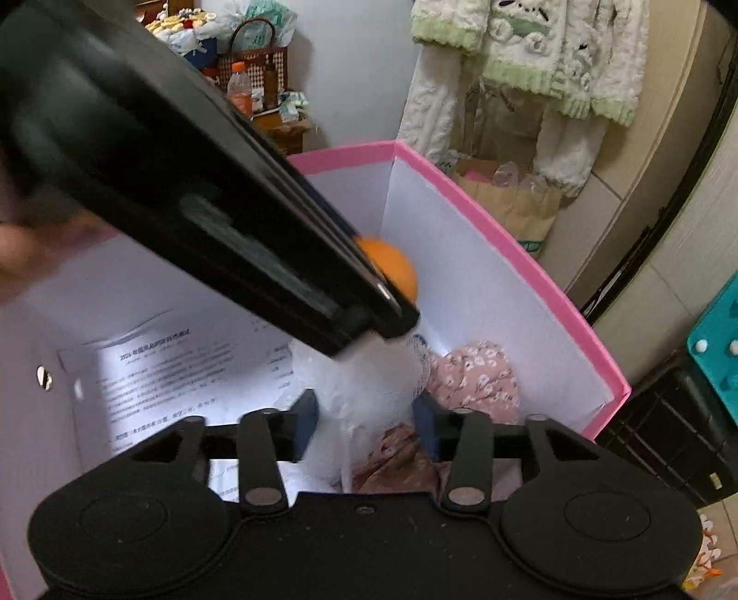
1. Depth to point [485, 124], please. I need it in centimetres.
Approximately 101.1 centimetres
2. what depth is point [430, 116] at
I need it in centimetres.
Approximately 61.1 centimetres
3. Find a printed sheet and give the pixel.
[184, 369]
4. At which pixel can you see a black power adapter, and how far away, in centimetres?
Black power adapter not found
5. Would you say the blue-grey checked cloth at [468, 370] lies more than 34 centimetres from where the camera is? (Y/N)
Not visible
